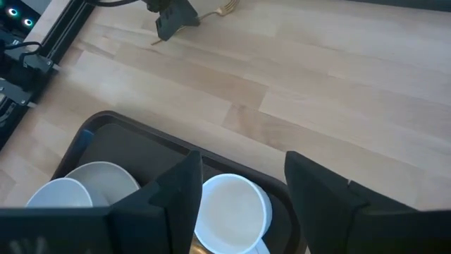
gripper-frame in-plane TCP move to the mug at (232, 211): 0.2 cm left, then 13.1 cm down
forward TCP travel left to the mug at (232, 211): 12.1 cm
